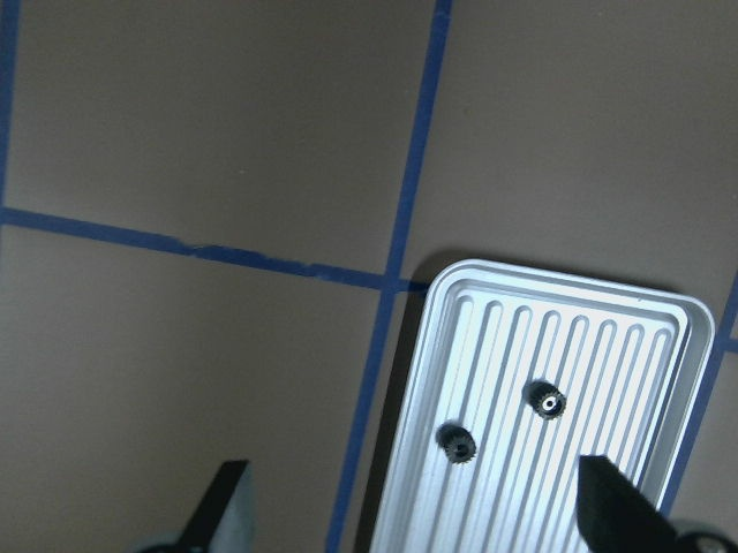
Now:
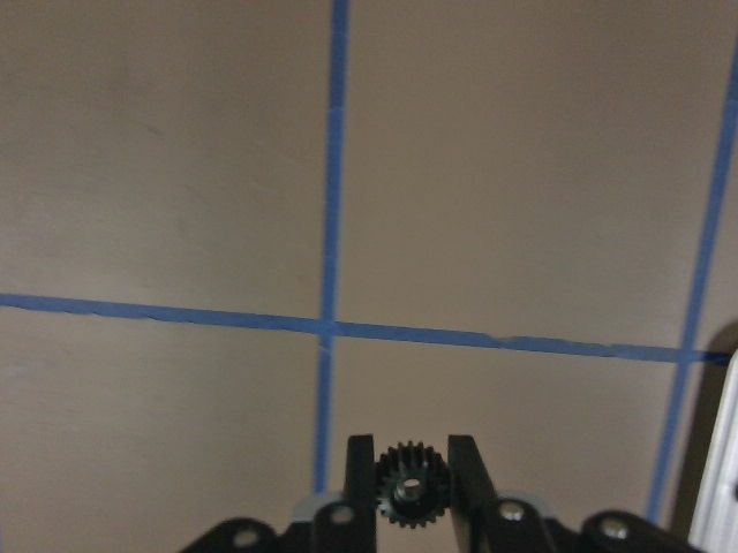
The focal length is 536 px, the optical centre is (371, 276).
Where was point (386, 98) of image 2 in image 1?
out of view
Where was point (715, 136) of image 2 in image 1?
[415, 51]
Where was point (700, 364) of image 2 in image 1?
[404, 294]
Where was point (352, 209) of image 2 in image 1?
[25, 80]
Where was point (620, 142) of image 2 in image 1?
[317, 44]
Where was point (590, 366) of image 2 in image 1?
[289, 285]
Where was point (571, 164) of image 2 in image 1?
[266, 60]
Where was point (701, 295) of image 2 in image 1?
[404, 219]
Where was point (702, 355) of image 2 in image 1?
[406, 284]
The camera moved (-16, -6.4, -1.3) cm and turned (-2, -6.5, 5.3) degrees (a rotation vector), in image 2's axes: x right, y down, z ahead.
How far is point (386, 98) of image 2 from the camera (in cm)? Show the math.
Same point in image 1: out of view, so can't triangulate
Depth ≈ 31.8 cm
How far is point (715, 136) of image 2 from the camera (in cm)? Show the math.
Same point in image 1: (415, 51)
Lens distortion: small
With the camera's turn undone = (415, 51) rotated by (2, 6.5, -5.3) degrees = (456, 19)
Parallax in x = 456 - 715 = -259 px
Pixels from centre = 456 - 371 = 85 px
Depth = (focal length · move right - pixels from centre · move ahead) / parallax = (536 · (-16) - 85 · (-1.3)) / (-259) = (-8576 - (-110.5)) / (-259) = -8465.5 / (-259) = 32.7 cm
